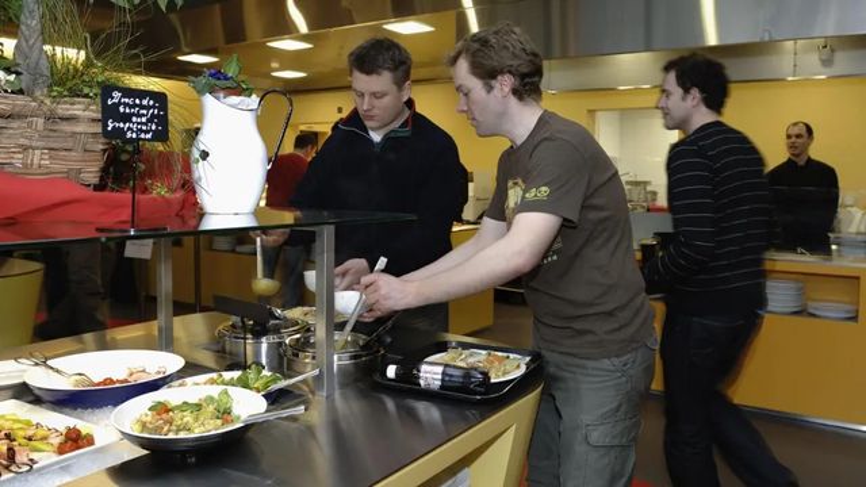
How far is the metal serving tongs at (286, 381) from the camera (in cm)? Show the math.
Endpoints: (261, 392), (319, 372)
Actual span ≈ 10.7 cm
Apparent span = √((319 - 261)² + (392 - 372)²) = 61 px
Focal length ≈ 720 px
Depth = focal length × actual span / apparent span = 720 × 10.7 / 61 = 126.3 cm
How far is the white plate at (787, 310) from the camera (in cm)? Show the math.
Endpoints: (766, 309), (803, 310)
Actual span ≈ 18.1 cm
Apparent span = √((803 - 766)² + (310 - 309)²) = 37 px
Depth = focal length × actual span / apparent span = 720 × 18.1 / 37 = 352.2 cm
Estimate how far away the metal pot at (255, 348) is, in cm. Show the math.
Endpoints: (216, 328), (305, 330)
Actual span ≈ 19.0 cm
Apparent span = √((305 - 216)² + (330 - 328)²) = 89 px
Depth = focal length × actual span / apparent span = 720 × 19.0 / 89 = 153.7 cm
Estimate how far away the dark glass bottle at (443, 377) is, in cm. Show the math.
Endpoints: (382, 373), (490, 381)
Actual span ≈ 20.2 cm
Apparent span = √((490 - 382)² + (381 - 373)²) = 108 px
Depth = focal length × actual span / apparent span = 720 × 20.2 / 108 = 134.7 cm
